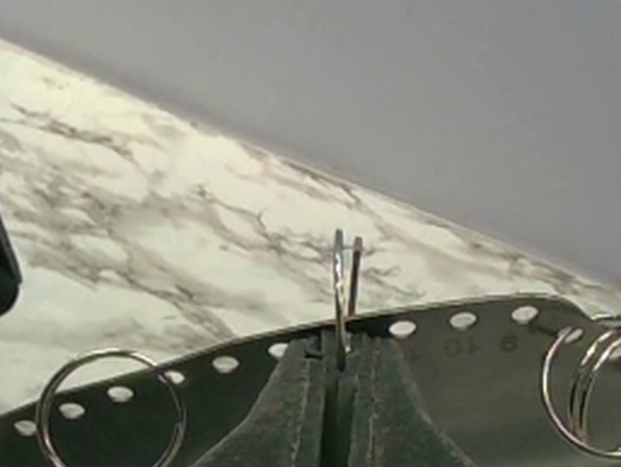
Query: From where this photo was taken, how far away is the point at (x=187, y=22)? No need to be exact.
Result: 80cm
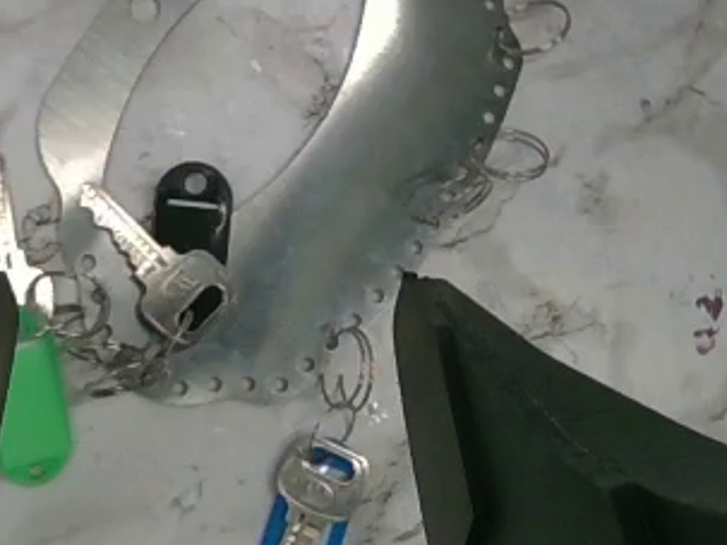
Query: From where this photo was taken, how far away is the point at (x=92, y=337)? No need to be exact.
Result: 25cm
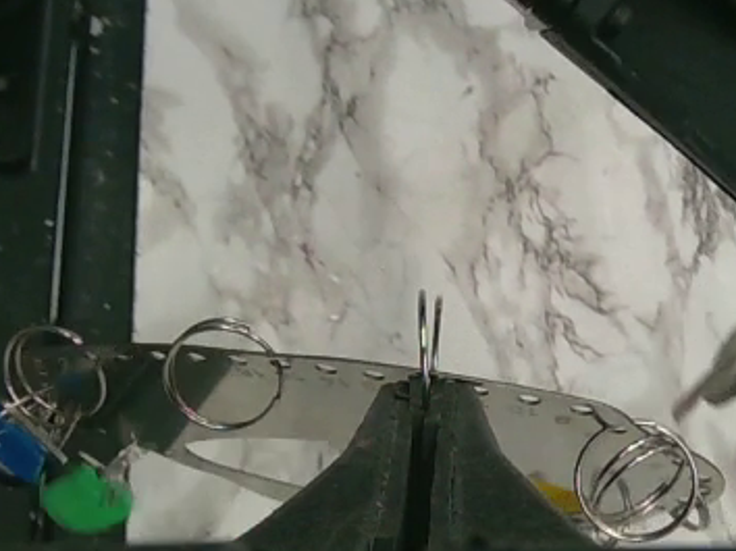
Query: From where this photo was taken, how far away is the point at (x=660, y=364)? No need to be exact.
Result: 40cm
